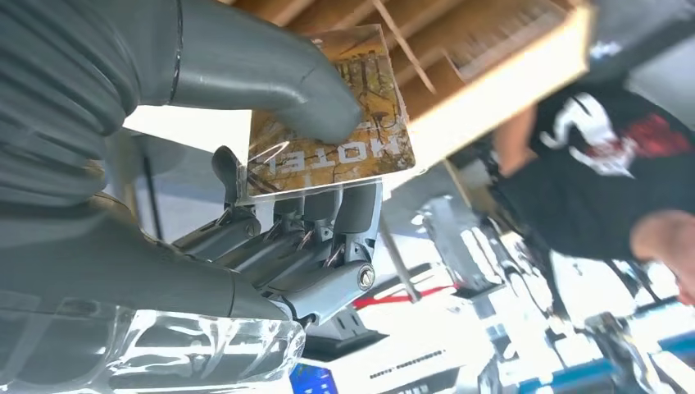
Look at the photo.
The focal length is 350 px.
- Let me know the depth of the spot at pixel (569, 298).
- 75.9 inches.
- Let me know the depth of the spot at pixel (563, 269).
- 76.1 inches.
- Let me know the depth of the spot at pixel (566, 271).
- 75.9 inches.
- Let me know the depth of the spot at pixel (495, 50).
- 8.3 inches.
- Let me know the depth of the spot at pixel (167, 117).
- 13.2 inches.
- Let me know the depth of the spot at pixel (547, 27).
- 7.6 inches.
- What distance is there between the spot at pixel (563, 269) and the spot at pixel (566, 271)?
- 0.7 inches.
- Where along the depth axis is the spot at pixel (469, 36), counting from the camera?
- 8.5 inches.
